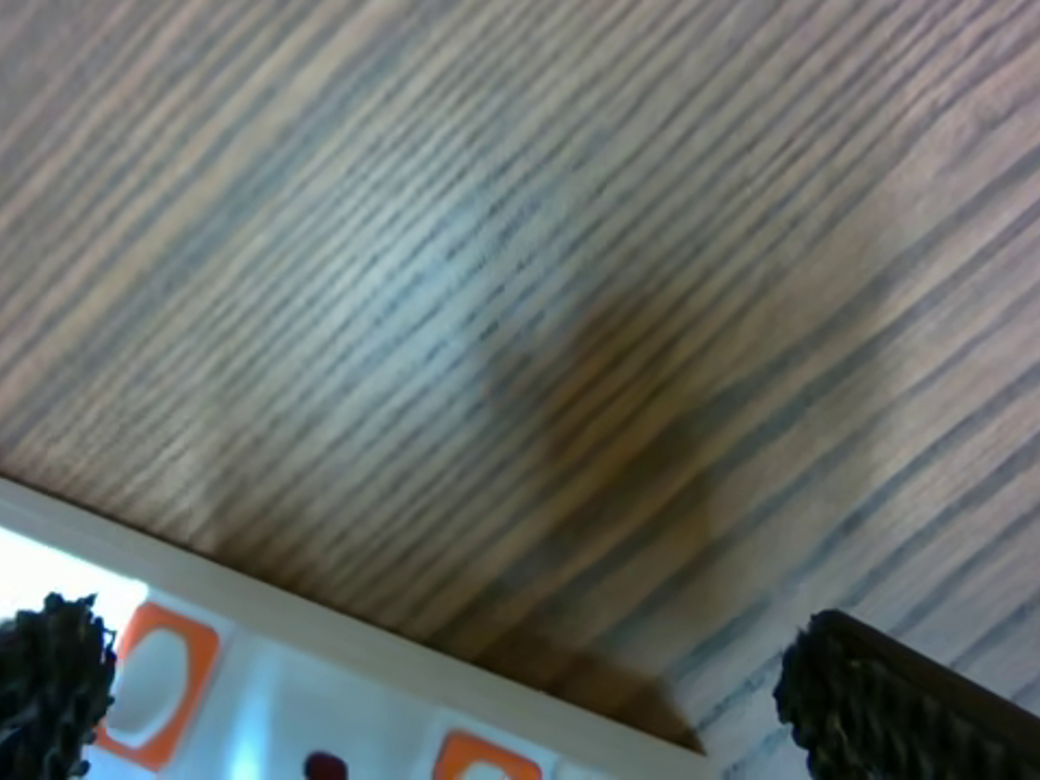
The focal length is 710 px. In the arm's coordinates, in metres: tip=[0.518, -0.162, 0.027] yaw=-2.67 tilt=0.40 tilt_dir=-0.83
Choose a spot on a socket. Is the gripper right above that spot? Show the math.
Socket: pixel (276, 672)
Spot straight below the gripper: (483, 575)
Gap right in the picture ≈ -0.030 m
Gap up in the picture ≈ -0.010 m
Picture right, in the arm's axes = (cos(yaw), sin(yaw)) = (cos(-2.67), sin(-2.67)) = (-0.891, -0.454)
Picture up, in the arm's axes = (-sin(yaw), cos(yaw)) = (0.454, -0.891)
Move = gap right × picture right + gap up × picture up = -0.030 × (-0.891, -0.454) + (-0.010) × (0.454, -0.891) = (0.022, 0.023) m
Target = tip + move = (0.518, -0.162) + (0.022, 0.023) = (0.540, -0.139) m
Distance to move = √(0.022² + 0.023²) = 0.032 m
Lined up (within 0.02 m)? 0.032 ≥ 0.02, so no
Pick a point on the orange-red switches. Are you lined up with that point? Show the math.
Orange-red switches: pixel (165, 666)
Spot straight below the gripper: (483, 575)
Gap right in the picture ≈ -0.048 m
Gap up in the picture ≈ -0.010 m
Picture right, in the arm's axes = (cos(yaw), sin(yaw)) = (cos(-2.67), sin(-2.67)) = (-0.891, -0.454)
Picture up, in the arm's axes = (-sin(yaw), cos(yaw)) = (0.454, -0.891)
Move = gap right × picture right + gap up × picture up = -0.048 × (-0.891, -0.454) + (-0.010) × (0.454, -0.891) = (0.038, 0.031) m
Target = tip + move = (0.518, -0.162) + (0.038, 0.031) = (0.556, -0.131) m
Distance to move = √(0.038² + 0.031²) = 0.049 m
Lined up (within 0.02 m)? 0.049 ≥ 0.02, so no
